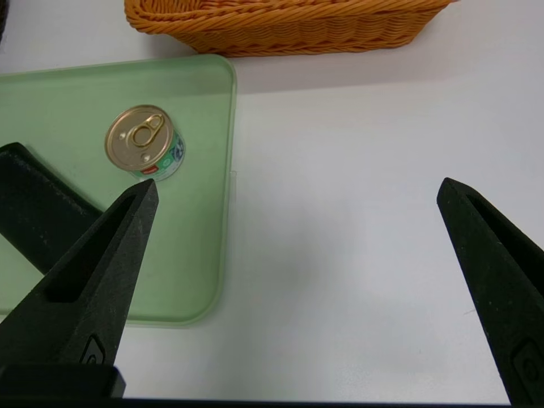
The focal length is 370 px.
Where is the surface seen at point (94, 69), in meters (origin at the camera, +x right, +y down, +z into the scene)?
(-0.197, -0.149, 0.402)

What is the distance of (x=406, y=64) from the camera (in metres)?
0.355

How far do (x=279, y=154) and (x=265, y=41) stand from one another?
11.1 cm

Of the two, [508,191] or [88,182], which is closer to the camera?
[508,191]

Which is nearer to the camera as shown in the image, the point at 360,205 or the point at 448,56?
the point at 360,205

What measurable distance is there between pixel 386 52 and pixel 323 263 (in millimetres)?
217

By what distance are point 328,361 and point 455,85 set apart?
0.267 metres

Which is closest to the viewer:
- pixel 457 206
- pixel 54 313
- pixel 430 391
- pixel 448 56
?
pixel 54 313

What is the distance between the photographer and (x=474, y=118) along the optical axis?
1.070 feet

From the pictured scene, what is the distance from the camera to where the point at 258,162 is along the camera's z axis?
0.343m

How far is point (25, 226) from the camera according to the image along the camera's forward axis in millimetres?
312

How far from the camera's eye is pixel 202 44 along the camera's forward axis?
360mm

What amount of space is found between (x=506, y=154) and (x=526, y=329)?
0.286 meters

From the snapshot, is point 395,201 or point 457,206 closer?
point 457,206

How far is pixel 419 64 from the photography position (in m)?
0.353

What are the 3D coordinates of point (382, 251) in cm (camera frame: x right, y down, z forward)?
(9.0, 3.9, 30.0)

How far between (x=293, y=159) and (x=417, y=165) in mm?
108

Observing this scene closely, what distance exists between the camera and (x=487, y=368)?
0.857 feet

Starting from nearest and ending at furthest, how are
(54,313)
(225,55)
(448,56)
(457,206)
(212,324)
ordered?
(54,313) → (457,206) → (212,324) → (448,56) → (225,55)

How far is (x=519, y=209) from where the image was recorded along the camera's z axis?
0.966 ft

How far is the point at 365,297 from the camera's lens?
29.0cm

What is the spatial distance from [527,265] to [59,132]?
43.0 cm

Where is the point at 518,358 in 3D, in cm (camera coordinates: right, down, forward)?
(5.1, 3.2, 7.7)
